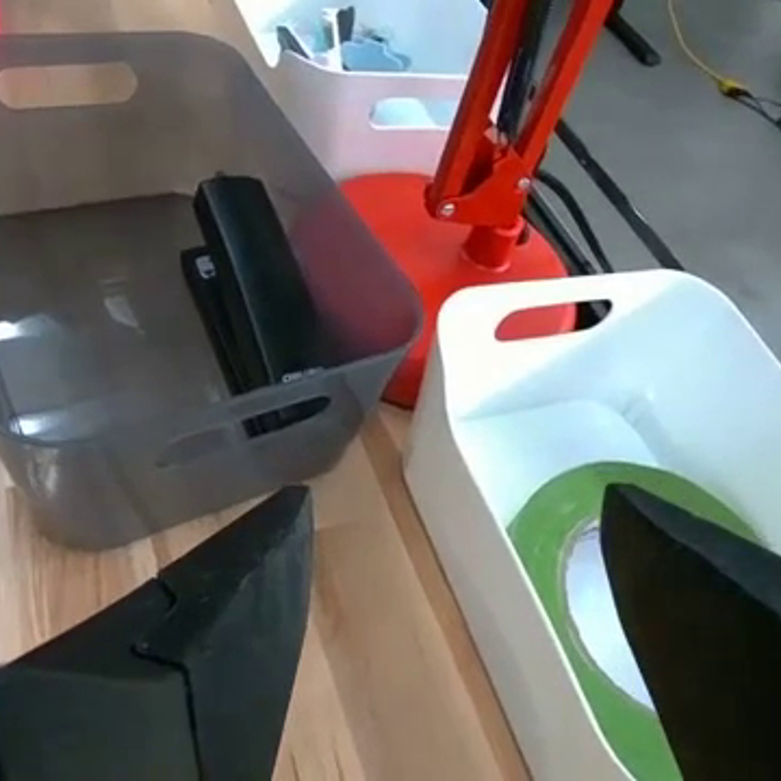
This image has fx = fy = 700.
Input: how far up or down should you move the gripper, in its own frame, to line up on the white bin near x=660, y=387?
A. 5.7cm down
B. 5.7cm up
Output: A. 5.7cm down
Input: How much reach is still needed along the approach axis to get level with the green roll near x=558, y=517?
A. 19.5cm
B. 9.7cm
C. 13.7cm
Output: C. 13.7cm
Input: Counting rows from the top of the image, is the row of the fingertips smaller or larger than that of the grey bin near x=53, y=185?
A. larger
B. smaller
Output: A. larger
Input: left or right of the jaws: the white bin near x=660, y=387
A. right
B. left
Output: A. right
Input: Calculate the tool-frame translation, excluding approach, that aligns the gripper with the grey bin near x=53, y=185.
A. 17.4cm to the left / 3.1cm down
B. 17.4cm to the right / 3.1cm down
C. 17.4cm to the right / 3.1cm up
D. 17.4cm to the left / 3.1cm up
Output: D. 17.4cm to the left / 3.1cm up
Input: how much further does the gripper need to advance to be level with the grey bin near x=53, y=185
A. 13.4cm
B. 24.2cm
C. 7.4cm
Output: B. 24.2cm
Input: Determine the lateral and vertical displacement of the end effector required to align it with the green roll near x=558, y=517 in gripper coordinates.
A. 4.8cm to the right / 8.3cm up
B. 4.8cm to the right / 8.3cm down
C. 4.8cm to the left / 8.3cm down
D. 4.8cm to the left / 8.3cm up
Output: B. 4.8cm to the right / 8.3cm down
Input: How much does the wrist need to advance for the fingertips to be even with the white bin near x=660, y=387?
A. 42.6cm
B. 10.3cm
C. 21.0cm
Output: C. 21.0cm
